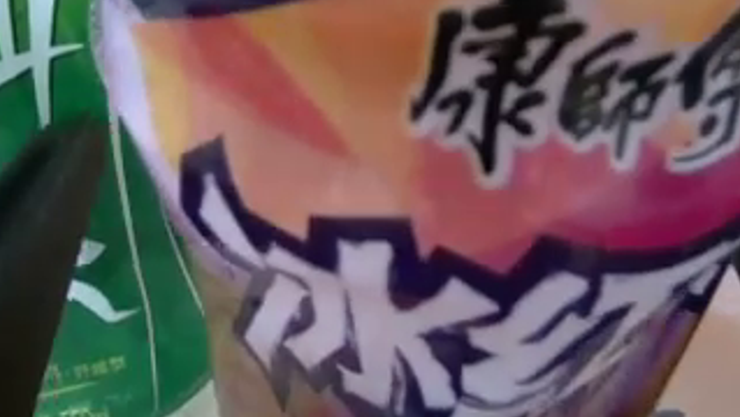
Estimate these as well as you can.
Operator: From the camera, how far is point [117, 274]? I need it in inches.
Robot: I'd say 5.4 in.
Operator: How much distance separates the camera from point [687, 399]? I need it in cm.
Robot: It's 18.0 cm away.
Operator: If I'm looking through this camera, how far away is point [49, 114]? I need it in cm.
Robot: Approximately 11.2 cm.
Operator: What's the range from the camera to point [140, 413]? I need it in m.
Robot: 0.156 m or so.
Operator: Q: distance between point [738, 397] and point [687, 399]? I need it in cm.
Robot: About 1.1 cm apart.
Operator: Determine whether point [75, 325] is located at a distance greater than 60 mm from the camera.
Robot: Yes.
